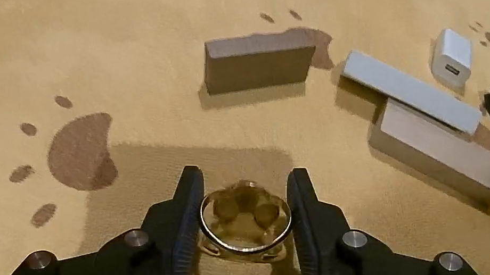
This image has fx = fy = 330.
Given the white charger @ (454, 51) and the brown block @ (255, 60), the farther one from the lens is the white charger.
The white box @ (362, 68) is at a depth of 6.8in.
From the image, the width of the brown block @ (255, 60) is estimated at 1.2in.
